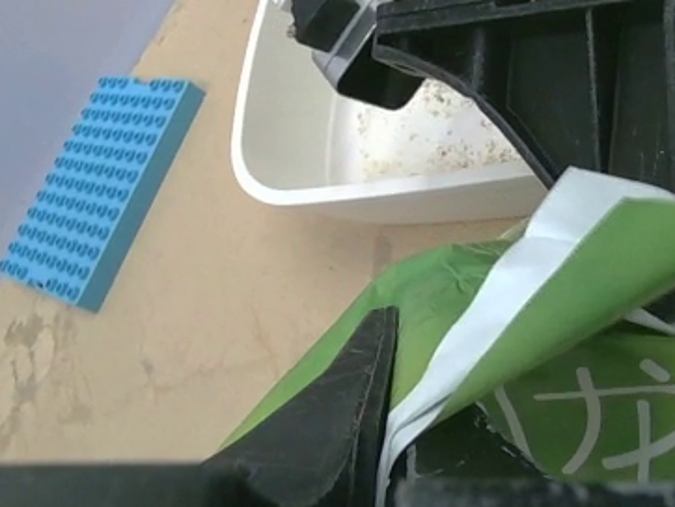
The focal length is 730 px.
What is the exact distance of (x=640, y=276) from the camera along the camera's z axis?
9.6 centimetres

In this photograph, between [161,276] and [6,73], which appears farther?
[6,73]

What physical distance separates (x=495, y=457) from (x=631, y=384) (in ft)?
0.233

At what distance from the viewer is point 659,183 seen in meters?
0.168

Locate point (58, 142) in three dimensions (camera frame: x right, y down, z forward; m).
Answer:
(-0.251, -0.102, 0.696)

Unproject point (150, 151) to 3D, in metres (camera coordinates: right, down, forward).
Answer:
(-0.142, -0.079, 0.580)

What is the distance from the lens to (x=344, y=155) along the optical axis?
1.526 ft

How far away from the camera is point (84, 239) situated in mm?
582

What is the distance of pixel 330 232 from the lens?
457 mm

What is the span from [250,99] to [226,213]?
0.385ft

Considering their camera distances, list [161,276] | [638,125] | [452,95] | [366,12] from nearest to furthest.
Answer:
[638,125] < [366,12] < [452,95] < [161,276]

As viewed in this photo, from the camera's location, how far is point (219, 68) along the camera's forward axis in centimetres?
60.5

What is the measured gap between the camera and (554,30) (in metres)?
0.186

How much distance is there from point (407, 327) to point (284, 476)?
0.056 m

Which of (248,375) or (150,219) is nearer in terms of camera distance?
(248,375)

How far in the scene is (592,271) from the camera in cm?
9.4

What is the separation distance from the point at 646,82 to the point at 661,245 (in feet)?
0.296

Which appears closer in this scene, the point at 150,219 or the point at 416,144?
the point at 416,144

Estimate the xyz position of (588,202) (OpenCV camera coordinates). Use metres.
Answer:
(0.035, -0.007, 0.098)

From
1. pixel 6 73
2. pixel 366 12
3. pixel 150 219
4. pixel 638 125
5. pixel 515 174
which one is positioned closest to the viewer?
pixel 638 125

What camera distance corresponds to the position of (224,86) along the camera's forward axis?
58.9 cm

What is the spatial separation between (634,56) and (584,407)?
9.2 centimetres

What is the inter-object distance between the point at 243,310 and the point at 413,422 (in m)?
0.393
